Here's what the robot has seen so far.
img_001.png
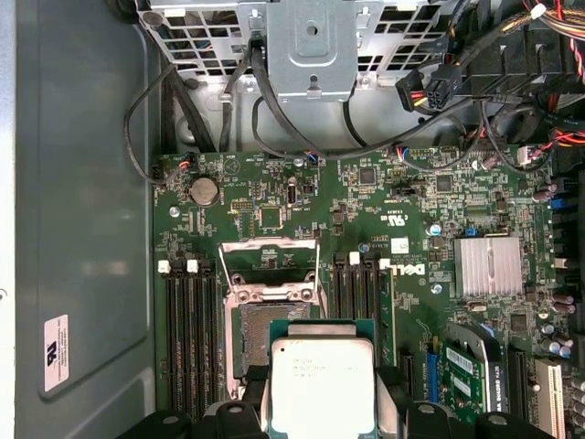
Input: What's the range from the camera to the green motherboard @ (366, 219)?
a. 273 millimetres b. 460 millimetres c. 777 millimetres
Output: a. 273 millimetres
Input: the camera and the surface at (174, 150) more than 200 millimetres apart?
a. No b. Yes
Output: b. Yes
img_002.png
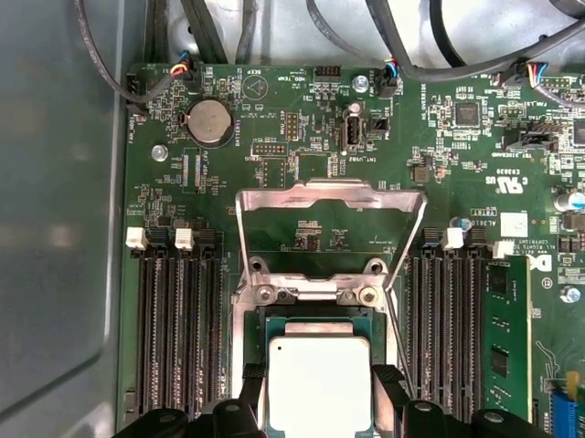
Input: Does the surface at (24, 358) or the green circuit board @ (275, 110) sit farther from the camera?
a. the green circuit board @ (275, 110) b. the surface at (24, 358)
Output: a. the green circuit board @ (275, 110)
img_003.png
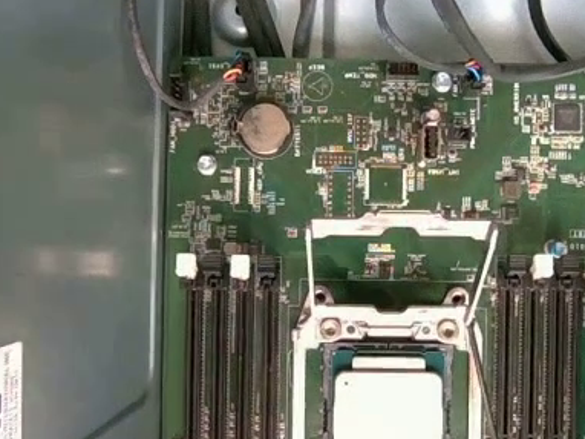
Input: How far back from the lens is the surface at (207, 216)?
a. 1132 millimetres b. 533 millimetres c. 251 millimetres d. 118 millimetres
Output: c. 251 millimetres
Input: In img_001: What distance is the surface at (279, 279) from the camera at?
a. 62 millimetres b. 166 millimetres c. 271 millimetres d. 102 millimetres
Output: c. 271 millimetres
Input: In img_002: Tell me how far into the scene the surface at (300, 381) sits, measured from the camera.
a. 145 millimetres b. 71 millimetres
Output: a. 145 millimetres
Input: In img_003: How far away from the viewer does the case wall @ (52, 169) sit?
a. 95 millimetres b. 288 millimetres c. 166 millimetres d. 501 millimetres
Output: c. 166 millimetres
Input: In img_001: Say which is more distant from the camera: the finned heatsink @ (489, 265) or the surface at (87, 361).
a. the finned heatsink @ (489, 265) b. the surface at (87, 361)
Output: a. the finned heatsink @ (489, 265)
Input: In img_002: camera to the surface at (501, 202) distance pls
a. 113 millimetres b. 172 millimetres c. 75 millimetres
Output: b. 172 millimetres
